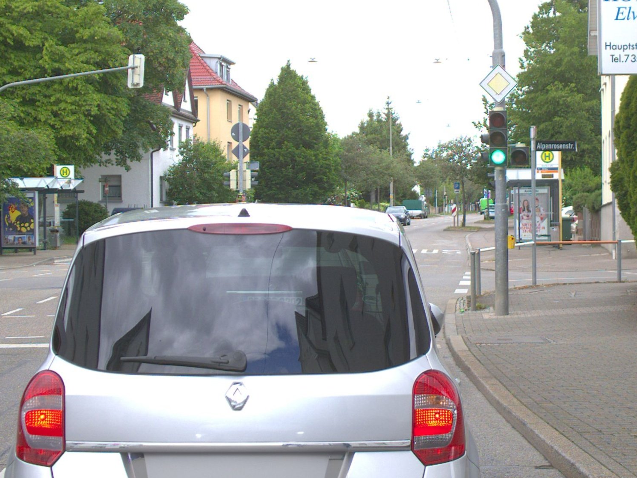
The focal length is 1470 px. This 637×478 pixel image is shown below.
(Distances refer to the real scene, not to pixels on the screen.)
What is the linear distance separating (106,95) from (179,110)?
13017mm

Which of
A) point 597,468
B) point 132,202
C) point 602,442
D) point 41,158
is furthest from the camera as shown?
point 132,202

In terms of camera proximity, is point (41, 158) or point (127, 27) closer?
point (41, 158)

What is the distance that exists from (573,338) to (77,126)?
4653cm

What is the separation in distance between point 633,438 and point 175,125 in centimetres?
6611

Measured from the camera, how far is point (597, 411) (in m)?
10.8

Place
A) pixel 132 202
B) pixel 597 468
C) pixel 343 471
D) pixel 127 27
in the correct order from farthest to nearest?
pixel 132 202
pixel 127 27
pixel 597 468
pixel 343 471

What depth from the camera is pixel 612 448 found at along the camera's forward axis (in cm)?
916

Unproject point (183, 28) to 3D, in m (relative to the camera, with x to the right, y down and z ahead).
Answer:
(-6.45, -10.00, 70.24)

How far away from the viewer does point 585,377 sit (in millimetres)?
13083

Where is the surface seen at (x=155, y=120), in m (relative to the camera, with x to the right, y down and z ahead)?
(-7.76, -5.64, 69.86)

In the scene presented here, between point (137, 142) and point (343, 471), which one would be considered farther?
point (137, 142)

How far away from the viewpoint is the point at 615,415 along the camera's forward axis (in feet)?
35.0

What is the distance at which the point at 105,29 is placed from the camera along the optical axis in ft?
208

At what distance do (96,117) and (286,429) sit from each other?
5783cm

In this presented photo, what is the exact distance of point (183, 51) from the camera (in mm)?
68667

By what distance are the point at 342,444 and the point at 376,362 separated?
29 cm

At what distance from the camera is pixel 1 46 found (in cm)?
6153

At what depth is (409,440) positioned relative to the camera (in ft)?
15.7

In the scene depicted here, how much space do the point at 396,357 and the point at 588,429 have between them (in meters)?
5.39

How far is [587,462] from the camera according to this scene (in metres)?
8.55

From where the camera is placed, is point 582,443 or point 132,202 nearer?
point 582,443

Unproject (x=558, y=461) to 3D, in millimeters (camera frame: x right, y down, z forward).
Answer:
(1476, 1359, 9024)
